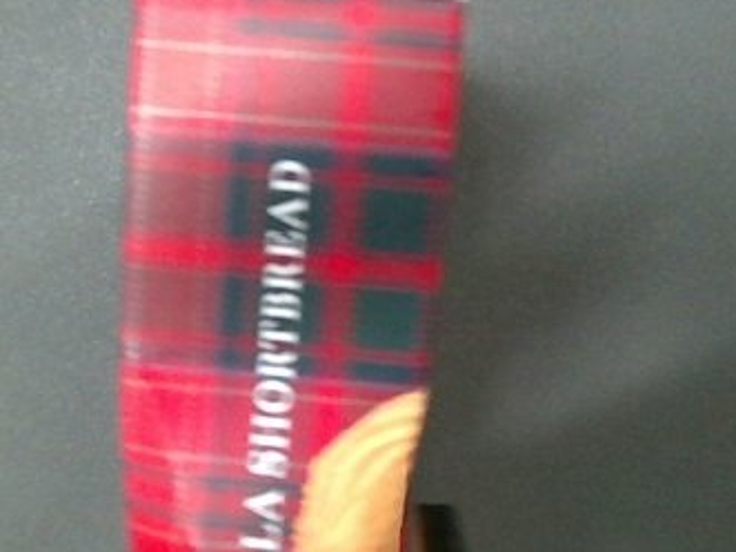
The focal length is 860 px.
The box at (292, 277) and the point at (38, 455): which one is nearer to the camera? box at (292, 277)
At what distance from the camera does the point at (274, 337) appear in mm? 107
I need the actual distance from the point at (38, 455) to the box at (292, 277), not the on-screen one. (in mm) 140
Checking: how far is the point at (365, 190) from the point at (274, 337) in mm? 21
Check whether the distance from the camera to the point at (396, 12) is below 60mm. no
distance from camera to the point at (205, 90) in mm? 101
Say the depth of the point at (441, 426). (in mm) 211
